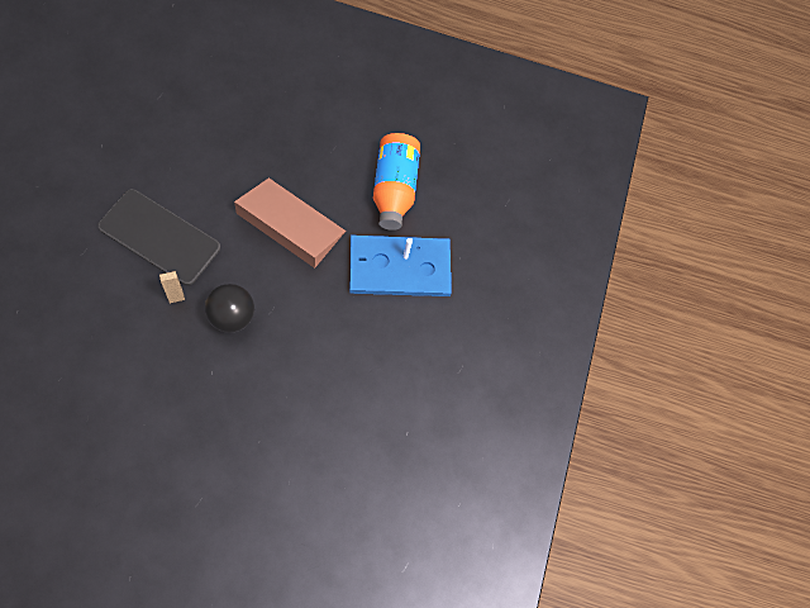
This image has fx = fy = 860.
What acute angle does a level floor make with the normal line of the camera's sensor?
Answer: Roughly 68°.
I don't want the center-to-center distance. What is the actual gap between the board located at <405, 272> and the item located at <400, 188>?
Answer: Roughly 9 mm.
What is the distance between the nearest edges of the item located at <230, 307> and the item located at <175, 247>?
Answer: Roughly 42 mm.
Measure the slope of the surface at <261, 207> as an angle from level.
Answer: Roughly 26°.
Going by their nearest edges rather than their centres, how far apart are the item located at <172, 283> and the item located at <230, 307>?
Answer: Roughly 34 mm.
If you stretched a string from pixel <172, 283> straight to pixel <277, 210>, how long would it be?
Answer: Roughly 179 mm.
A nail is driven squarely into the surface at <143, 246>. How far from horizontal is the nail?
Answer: Roughly 89°.
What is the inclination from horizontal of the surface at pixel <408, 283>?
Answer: Roughly 0°.
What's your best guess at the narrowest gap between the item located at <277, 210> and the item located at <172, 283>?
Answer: Roughly 131 mm.
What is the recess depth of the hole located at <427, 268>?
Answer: Roughly 7 mm.
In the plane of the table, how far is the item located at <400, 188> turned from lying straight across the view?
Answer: Roughly 84°.
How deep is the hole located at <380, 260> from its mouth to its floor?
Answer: Roughly 7 mm.
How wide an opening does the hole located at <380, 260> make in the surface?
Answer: Roughly 22 mm.
